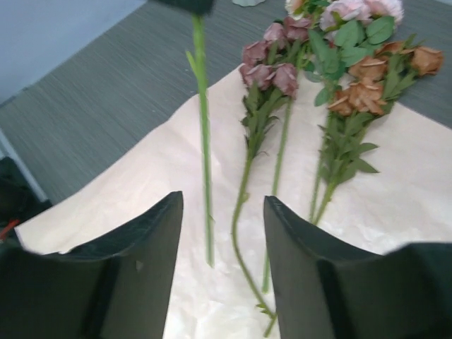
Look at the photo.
(1) Alignment check: must the paper at <393, 207> move left or right in the picture to be in line with the fixed gripper?
Solution: Left.
(2) is the stem at <242, 192> on the left or right of the robot's hand in this shot?
Solution: Right.
